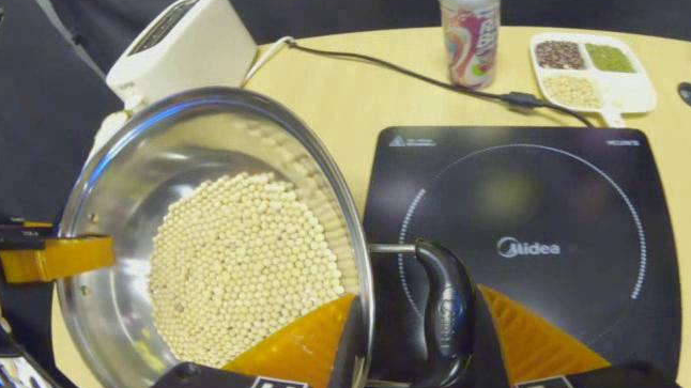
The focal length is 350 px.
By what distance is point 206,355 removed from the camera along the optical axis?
8.05 inches

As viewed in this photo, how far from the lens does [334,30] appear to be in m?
0.576

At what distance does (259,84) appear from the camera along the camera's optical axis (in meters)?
0.518

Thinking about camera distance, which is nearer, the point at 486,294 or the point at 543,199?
the point at 486,294

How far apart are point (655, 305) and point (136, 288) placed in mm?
414

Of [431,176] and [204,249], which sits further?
[431,176]

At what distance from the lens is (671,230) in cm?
18.9

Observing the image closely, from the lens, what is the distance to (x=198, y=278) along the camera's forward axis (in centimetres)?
23.3

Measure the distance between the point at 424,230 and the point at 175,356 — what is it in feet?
0.773

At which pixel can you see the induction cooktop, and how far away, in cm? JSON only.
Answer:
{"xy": [523, 241], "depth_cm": 24.0}

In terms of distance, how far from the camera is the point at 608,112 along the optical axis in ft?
0.961

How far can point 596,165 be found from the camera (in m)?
0.242

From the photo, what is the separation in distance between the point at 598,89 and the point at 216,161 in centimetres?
42.1

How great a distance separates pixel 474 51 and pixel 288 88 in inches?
11.03

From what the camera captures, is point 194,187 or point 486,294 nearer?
point 486,294

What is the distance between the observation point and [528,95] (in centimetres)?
33.3

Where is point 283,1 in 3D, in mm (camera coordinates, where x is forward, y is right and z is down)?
(521, -128, -381)

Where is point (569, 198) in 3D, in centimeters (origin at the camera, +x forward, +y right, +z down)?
(24.0, 18.3, 0.8)
